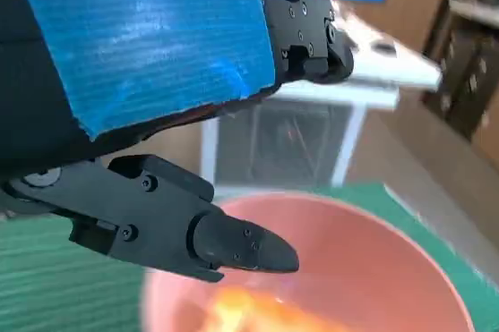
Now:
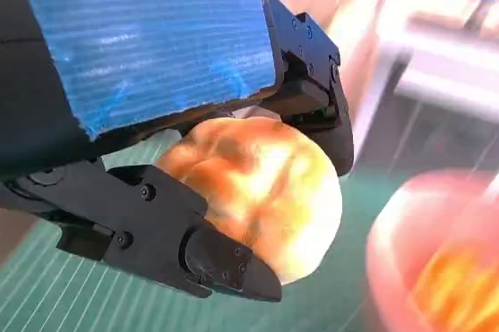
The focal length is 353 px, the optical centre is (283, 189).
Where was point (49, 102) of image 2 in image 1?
on the gripper
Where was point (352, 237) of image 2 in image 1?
hidden
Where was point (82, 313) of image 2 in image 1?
out of view
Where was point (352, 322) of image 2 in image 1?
out of view
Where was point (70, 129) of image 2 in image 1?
on the gripper
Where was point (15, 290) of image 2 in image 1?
out of view
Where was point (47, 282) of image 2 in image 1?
out of view
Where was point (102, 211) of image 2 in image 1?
on the gripper
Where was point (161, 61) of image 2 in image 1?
on the gripper
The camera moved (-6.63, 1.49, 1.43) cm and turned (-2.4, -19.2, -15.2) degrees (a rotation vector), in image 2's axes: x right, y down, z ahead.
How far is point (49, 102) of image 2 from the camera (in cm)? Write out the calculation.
In image 1: it moves with the camera, so can't triangulate
Estimated depth ≈ 5.0 cm
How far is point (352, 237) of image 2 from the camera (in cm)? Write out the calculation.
In image 1: hidden, so can't triangulate
Estimated depth ≈ 31.5 cm
